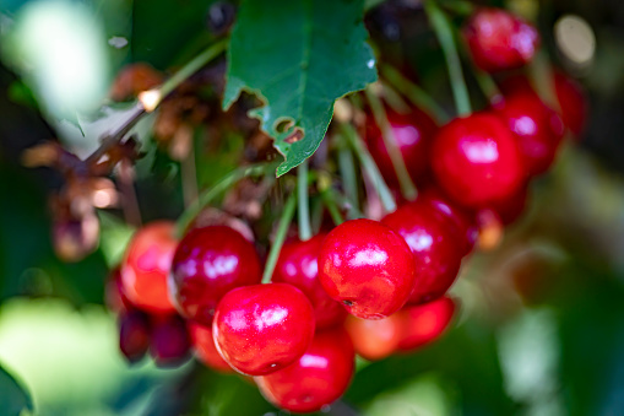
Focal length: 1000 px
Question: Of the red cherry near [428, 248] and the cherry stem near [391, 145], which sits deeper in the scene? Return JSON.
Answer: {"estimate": "cherry stem"}

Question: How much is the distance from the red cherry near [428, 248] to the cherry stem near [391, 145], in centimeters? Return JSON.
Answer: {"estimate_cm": 4.1}

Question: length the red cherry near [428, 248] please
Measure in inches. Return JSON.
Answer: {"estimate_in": 0.7}

